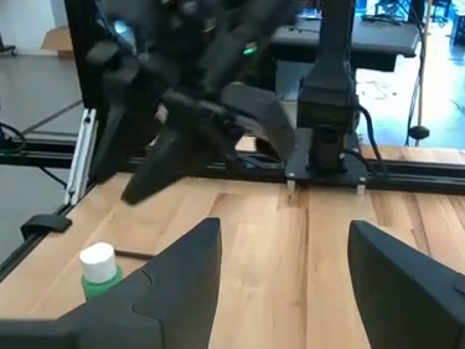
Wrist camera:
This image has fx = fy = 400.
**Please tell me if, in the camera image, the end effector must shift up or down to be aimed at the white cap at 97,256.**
down

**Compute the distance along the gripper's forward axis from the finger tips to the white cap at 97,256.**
19.0 centimetres

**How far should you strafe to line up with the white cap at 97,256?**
left: 13.8 centimetres

